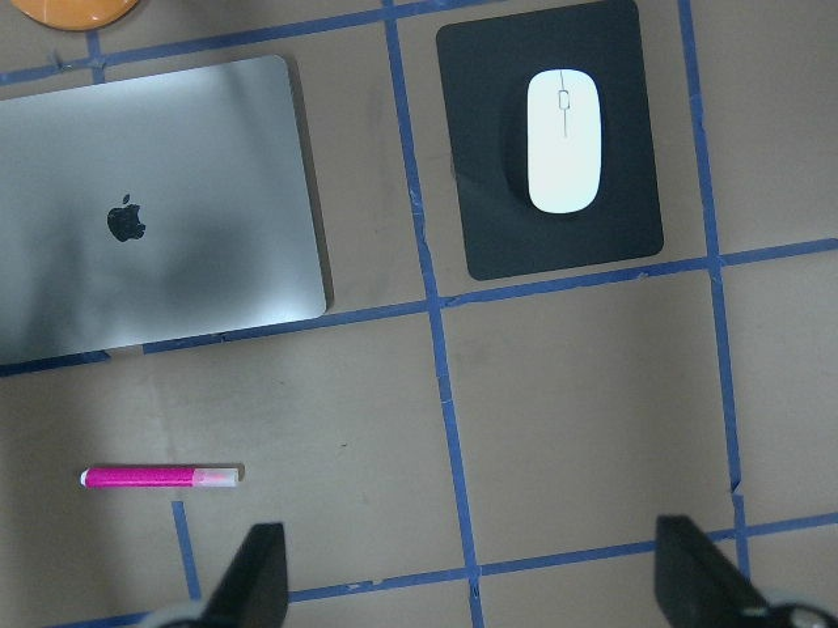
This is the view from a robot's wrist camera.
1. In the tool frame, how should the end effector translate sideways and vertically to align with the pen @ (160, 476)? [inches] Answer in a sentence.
Aligning the claw with the pen @ (160, 476) in the gripper's frame takes 9.3 inches left and 4.5 inches down.
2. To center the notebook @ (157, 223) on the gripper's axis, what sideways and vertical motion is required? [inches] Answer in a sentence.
To line the gripper up with the notebook @ (157, 223) in its own frame, it should move 9.0 inches left and 3.9 inches up.
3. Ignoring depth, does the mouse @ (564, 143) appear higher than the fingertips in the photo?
Yes.
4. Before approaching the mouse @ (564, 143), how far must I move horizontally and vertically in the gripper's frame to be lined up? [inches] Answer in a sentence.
Aligning the claw with the mouse @ (564, 143) in the tool frame takes 3.8 inches right and 6.3 inches up.
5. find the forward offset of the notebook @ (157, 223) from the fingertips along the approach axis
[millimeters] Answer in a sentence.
For the fingertips to be even with the notebook @ (157, 223), the arm must advance 343 millimeters.
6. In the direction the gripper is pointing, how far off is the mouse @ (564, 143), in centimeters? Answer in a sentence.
The approach-axis offset between the TCP and the mouse @ (564, 143) is 33.2 centimeters.
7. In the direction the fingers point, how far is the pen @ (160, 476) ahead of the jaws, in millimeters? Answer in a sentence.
The fingertips would come level with the pen @ (160, 476) after a forward move of 339 millimeters.
